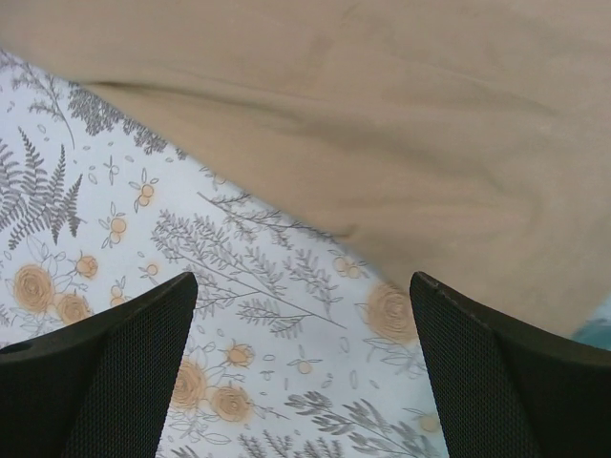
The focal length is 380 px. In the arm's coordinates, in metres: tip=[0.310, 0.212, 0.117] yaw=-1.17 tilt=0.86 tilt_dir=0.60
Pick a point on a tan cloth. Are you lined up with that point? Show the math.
Tan cloth: at (433, 133)
Going straight down, the gripper lands at: (338, 256)
Gap right in the image ≈ 0.059 m
Gap up in the image ≈ 0.078 m
Image right, in the arm's axes = (cos(yaw), sin(yaw)) = (cos(-1.17), sin(-1.17)) = (0.390, -0.921)
Image up, in the arm's axes = (-sin(yaw), cos(yaw)) = (0.921, 0.390)
Move = gap right · image right + gap up · image up = 0.059 · (0.390, -0.921) + 0.078 · (0.921, 0.390) = (0.095, -0.024) m
Goal = tip + move = (0.310, 0.212) + (0.095, -0.024) = (0.405, 0.188) m
Distance to move = √(0.095² + (-0.024)²) = 0.098 m
Lined up (within 0.02 m)? 0.098 ≥ 0.02, so no
